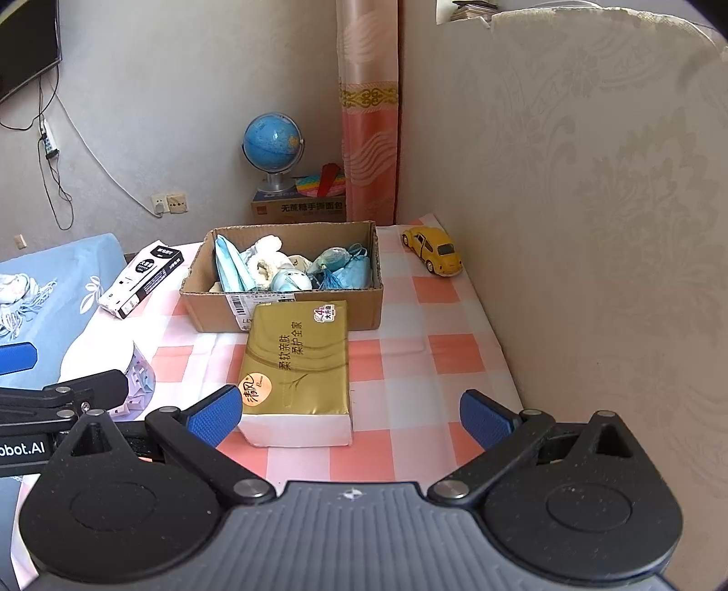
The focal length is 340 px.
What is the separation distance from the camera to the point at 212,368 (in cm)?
35.6

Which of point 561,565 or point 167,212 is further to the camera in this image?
point 167,212

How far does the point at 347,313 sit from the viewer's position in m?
0.366

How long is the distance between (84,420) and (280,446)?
23.7 cm

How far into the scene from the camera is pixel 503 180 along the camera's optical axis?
33.6cm

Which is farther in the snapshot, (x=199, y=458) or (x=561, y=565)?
(x=199, y=458)

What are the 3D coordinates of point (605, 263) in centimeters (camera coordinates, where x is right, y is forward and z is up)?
(18.2, 19.5, 3.5)

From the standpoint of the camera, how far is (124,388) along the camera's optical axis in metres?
0.142

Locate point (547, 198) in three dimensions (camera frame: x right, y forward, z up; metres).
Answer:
(0.175, 0.260, 0.104)

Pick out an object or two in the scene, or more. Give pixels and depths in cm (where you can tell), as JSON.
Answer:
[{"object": "open cardboard box", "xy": [205, 309], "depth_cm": 36.3}, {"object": "black-and-white pen box", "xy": [141, 280], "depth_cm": 45.3}, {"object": "round white-lidded tin", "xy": [132, 378]}, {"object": "gold tissue pack", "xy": [298, 368], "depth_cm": 28.1}, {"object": "yellow toy car", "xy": [432, 250], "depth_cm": 46.1}]

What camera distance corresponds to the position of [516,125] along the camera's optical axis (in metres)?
0.285

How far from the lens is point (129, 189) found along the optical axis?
1194 mm

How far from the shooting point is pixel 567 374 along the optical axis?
24.7cm

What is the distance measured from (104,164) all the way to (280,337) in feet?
4.772

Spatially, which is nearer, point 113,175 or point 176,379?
point 176,379

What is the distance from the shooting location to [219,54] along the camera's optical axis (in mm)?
894

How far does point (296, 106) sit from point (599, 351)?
1249 millimetres

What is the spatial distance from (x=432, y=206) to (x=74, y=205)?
1646 millimetres
